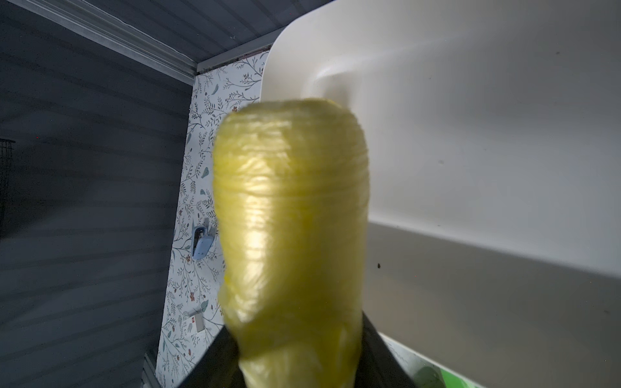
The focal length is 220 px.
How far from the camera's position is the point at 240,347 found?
6.2 cm

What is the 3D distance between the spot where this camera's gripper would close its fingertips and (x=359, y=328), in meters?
0.03

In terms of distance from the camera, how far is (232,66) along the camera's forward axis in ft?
1.39

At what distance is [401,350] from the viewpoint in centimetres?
21.2

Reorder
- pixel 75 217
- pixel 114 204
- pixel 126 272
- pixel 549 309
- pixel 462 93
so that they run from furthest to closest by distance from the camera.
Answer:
pixel 126 272, pixel 114 204, pixel 75 217, pixel 462 93, pixel 549 309

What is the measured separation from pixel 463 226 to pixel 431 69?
13.8 centimetres

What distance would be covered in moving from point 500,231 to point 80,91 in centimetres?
67.9

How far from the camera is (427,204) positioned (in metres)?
0.20

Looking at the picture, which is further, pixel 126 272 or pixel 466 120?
pixel 126 272

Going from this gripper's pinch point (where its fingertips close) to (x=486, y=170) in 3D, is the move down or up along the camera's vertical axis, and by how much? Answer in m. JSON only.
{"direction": "up", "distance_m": 0.066}

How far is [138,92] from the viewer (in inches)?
19.57

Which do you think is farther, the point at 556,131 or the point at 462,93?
the point at 462,93

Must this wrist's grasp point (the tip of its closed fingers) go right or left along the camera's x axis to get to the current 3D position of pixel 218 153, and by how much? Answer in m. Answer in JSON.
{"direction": "left", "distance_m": 0.022}

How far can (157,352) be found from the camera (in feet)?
1.93

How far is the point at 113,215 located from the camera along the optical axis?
494 mm

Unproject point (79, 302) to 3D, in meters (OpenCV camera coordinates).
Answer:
(-0.479, 0.227, 0.471)

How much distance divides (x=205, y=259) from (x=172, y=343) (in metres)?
0.23

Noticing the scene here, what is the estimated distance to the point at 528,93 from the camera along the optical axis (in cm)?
16.5

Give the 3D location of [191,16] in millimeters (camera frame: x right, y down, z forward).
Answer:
(-193, -288, 386)

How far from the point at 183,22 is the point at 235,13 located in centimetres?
11.9

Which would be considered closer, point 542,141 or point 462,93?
point 542,141

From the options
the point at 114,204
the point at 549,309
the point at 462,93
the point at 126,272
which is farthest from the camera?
the point at 126,272

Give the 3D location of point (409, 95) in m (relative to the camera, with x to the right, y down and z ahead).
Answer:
(0.109, -0.088, 0.216)

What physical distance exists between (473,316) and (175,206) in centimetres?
63.6

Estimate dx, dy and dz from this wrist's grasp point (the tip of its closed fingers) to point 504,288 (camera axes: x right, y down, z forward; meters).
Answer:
(0.157, 0.020, 0.073)

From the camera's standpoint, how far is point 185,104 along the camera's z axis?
1.888 feet

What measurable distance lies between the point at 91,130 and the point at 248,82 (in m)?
0.35
